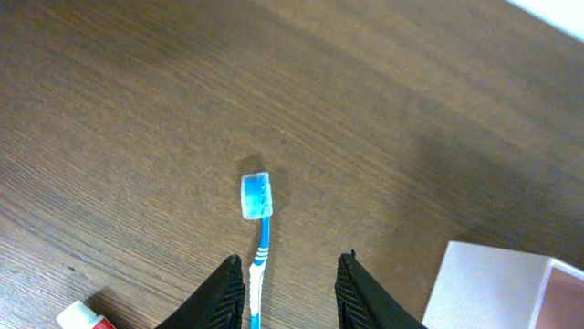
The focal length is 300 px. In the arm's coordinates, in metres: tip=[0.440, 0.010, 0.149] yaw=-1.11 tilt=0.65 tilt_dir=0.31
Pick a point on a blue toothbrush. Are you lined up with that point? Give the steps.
Blue toothbrush: at (256, 188)
Where the gripper would land if lowered vertically: (269, 239)
Error right in the picture ≈ -0.011 m
Error up in the picture ≈ 0.040 m
Picture right, in the arm's axes = (cos(yaw), sin(yaw)) = (cos(-1.11), sin(-1.11)) = (0.445, -0.896)
Picture up, in the arm's axes = (-sin(yaw), cos(yaw)) = (0.896, 0.445)
Move = error right × picture right + error up × picture up = -0.011 × (0.445, -0.896) + 0.040 × (0.896, 0.445) = (0.031, 0.028) m
Goal = tip + move = (0.440, 0.010) + (0.031, 0.028) = (0.471, 0.038) m
Length of the move = √(0.031² + 0.028²) = 0.042 m
Lined up (within 0.02 m)? 0.042 ≥ 0.02, so no
